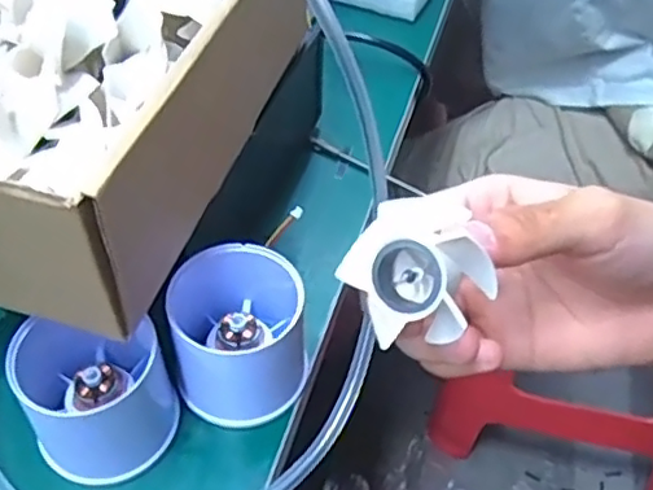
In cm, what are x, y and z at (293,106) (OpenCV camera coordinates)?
(-1.8, -7.5, 39.3)

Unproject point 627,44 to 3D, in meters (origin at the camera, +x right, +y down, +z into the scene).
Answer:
(0.255, -0.169, 0.624)

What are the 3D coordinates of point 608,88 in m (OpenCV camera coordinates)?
(0.248, -0.137, 0.649)

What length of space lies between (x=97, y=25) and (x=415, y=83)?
24.1 centimetres

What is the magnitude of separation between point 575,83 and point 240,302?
485 millimetres

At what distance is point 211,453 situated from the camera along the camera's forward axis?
0.931 feet

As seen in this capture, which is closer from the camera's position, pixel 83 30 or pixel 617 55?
pixel 83 30

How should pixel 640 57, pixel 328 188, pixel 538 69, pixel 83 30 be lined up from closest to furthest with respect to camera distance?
pixel 83 30 < pixel 328 188 < pixel 640 57 < pixel 538 69

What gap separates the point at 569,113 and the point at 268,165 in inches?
15.10

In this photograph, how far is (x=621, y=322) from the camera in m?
0.253

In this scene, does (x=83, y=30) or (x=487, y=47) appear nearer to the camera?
(x=83, y=30)

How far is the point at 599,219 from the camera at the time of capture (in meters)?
0.226

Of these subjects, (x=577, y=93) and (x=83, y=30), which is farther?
(x=577, y=93)

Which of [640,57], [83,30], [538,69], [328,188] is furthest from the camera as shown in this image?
[538,69]

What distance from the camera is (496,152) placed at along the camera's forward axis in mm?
676

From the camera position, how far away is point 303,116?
395 millimetres

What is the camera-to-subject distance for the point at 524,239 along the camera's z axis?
0.721 feet

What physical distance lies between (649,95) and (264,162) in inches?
15.39

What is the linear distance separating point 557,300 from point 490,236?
5.3 cm

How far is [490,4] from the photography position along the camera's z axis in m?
0.659

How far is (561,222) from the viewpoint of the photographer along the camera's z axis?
0.735ft

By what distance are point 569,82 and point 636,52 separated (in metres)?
0.072

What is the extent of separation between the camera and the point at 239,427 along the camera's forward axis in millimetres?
290
